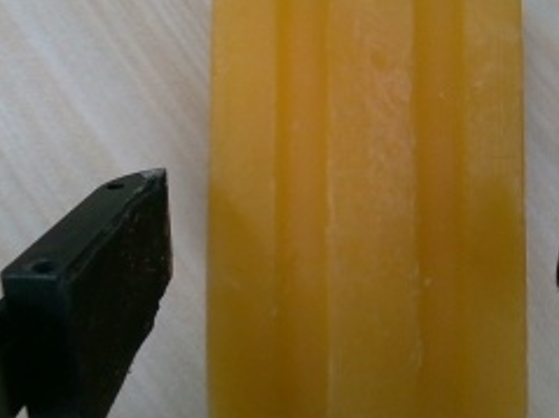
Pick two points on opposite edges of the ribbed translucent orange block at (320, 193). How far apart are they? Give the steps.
True size ≈ 6.9 cm
Opposite edges: (209, 193), (522, 193)
Apparent size = 522 - 209 = 313 px
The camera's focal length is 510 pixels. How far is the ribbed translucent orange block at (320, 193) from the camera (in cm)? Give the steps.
Depth = focal length * true size / apparent size = 510 * 6.9 / 313 = 11.2 cm
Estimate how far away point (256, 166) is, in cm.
10.9
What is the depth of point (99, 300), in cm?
6.9
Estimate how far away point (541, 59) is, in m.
0.150
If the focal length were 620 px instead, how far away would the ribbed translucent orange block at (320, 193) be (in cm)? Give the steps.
Depth = focal length * true size / apparent size = 620 * 6.9 / 313 = 13.7 cm
